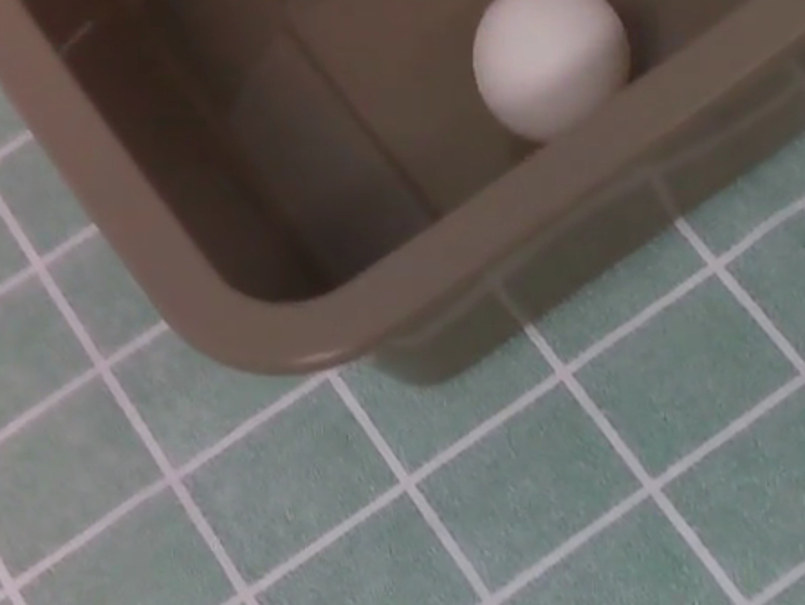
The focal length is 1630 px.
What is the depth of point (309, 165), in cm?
44.4
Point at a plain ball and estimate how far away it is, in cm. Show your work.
Pixel: (549, 38)
Edge pixels: (484, 101), (607, 3)
Apparent size = sqrt((607 - 484)^2 + (101 - 3)^2) = 157 px
True size ≈ 4.0 cm
Distance = focal length * true size / apparent size = 1630 * 4.0 / 157 = 41.5 cm
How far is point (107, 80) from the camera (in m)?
0.38
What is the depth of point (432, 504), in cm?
40.5
